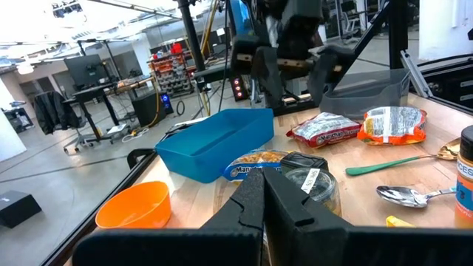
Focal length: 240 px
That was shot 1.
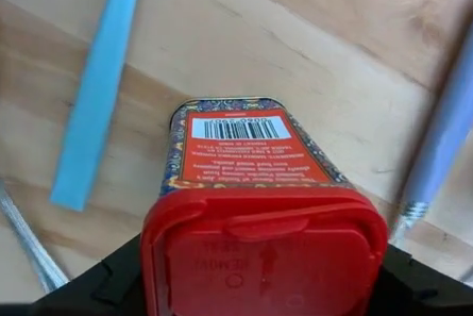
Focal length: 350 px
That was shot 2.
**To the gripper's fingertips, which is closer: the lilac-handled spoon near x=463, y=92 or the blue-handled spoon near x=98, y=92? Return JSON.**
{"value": "blue-handled spoon"}

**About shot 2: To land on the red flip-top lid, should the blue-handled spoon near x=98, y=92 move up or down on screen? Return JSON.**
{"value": "down"}

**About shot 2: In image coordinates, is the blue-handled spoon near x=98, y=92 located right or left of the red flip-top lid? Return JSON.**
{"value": "left"}

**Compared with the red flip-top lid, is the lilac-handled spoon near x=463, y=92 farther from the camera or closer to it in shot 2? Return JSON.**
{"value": "farther"}

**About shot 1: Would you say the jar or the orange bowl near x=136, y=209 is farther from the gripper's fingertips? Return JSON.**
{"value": "orange bowl"}

